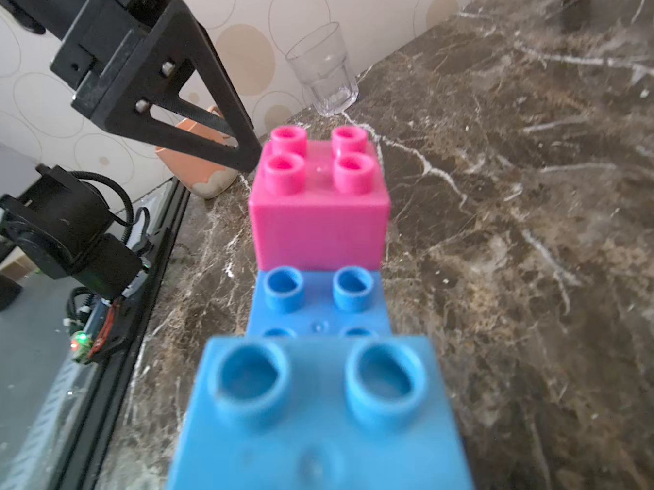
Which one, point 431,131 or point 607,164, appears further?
point 431,131

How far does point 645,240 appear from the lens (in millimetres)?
178

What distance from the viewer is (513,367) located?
16.9 cm

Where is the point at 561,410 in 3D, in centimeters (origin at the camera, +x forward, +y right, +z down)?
(14.9, 10.6, 7.0)

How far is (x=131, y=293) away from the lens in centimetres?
40.1

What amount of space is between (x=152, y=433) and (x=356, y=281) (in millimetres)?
265

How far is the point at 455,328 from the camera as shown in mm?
196

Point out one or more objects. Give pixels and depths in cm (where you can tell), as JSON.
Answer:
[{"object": "pink brick", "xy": [319, 202], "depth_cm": 7.2}, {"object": "blue brick", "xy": [319, 440]}]

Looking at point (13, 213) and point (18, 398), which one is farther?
point (18, 398)

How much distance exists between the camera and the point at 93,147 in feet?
2.019

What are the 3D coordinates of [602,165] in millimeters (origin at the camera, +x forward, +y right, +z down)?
(220, 182, -49)

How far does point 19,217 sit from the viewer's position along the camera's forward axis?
0.311 m

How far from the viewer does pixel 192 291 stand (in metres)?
0.362

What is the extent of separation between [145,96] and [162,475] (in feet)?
0.490

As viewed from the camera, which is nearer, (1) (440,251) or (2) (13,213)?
(1) (440,251)

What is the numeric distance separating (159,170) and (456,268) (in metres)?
0.634

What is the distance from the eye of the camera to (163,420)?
25.8 centimetres

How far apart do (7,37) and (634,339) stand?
0.809 meters
